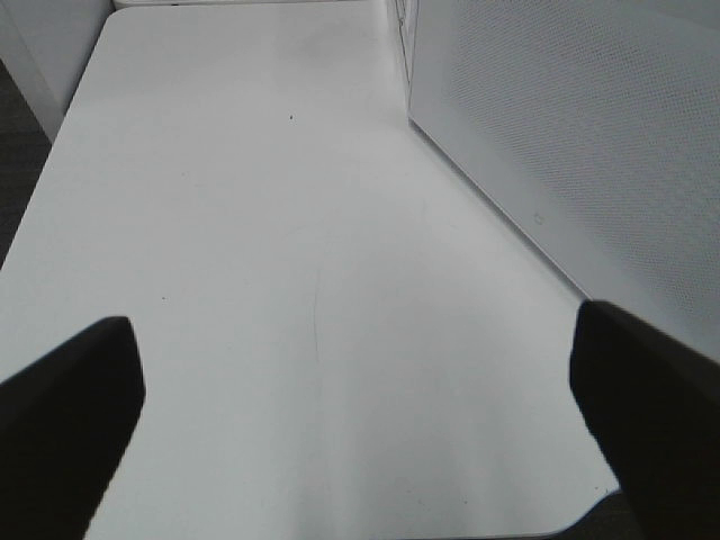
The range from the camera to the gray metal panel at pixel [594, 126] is 33.8 cm.
